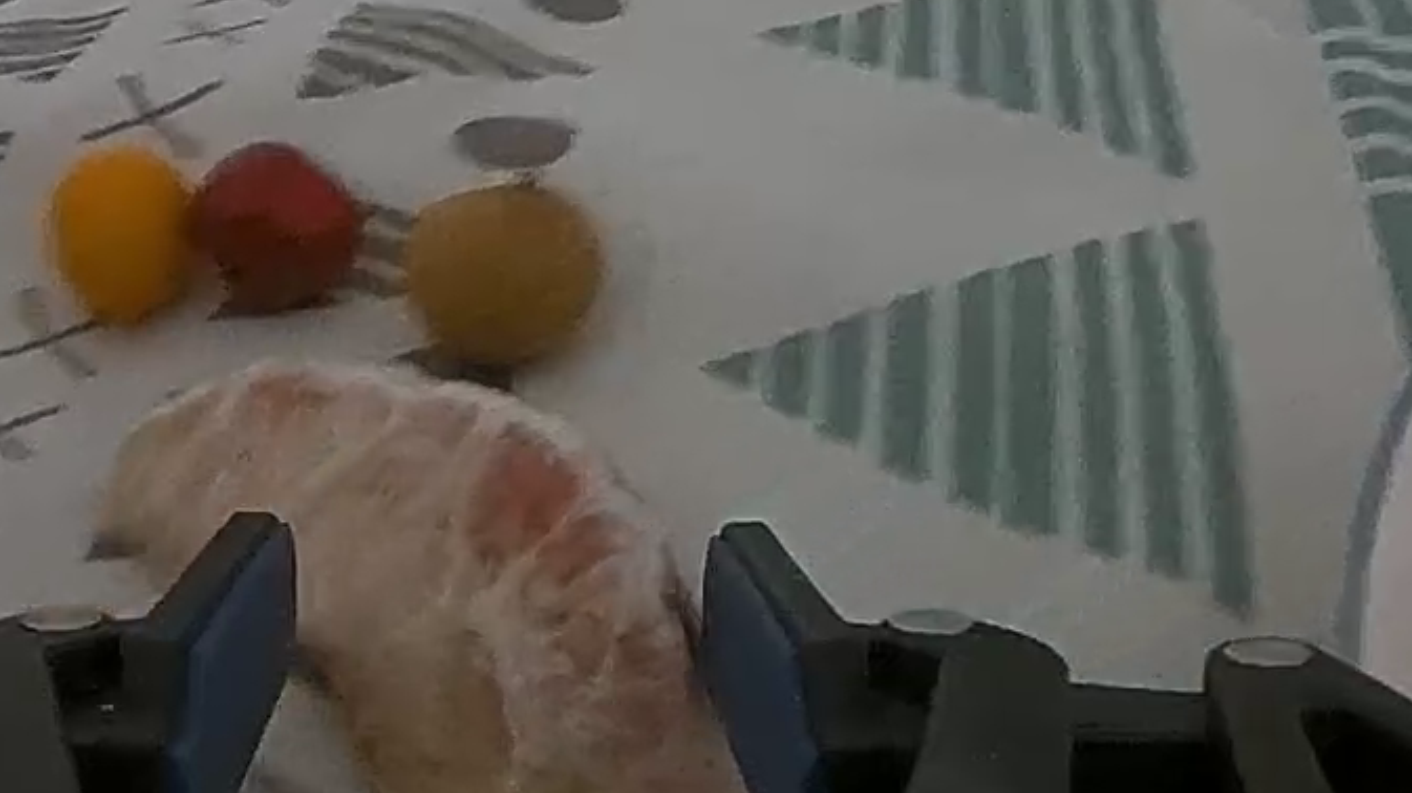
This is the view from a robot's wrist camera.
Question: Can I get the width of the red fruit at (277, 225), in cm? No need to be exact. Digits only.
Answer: 2

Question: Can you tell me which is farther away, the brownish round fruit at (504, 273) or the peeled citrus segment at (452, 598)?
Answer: brownish round fruit

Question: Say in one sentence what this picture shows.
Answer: An open gripper reaches around a pale, pinkish peeled piece on a patterned white surface, with three small colourful round objects behind it.

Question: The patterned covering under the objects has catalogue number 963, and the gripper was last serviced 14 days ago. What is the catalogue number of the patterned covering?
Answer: The patterned covering has catalogue number 963.

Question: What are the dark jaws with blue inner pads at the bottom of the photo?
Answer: A robot gripper

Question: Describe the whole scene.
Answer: A gripper with dark jaws and blue pads is open around a large, pale, pinkish curved piece that looks like peeled citrus. Behind it, three small round objects in yellow-orange, red and brownish yellow sit on the left. They all rest on a white surface printed with green striped triangles and grey shapes.

